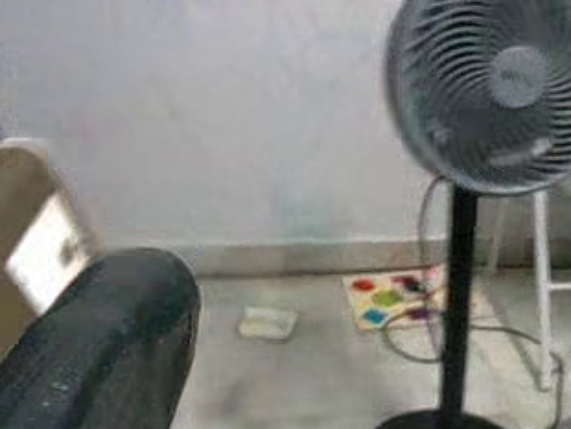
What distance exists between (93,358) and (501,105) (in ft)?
2.357

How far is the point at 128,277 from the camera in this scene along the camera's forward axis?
0.089 meters

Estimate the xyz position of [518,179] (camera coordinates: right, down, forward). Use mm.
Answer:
(242, -36, 764)

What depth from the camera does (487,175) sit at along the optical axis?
763 mm

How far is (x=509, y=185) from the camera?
763 millimetres

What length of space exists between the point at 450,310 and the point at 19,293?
642 mm

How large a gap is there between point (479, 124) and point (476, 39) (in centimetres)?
8.4

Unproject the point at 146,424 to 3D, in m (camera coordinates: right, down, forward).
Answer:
(-0.015, 0.023, 0.084)

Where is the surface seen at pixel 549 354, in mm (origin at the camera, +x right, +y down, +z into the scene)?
(484, 258, 1324)

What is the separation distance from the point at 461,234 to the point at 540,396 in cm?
49.0

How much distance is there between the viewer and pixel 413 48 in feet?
2.359

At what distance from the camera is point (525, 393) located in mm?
1239

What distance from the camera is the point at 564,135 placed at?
2.501 ft

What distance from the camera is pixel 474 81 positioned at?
2.415 ft

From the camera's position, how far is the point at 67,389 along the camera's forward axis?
6.7 cm

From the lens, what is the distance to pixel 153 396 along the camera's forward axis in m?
0.086

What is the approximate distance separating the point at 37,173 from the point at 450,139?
1.369 ft
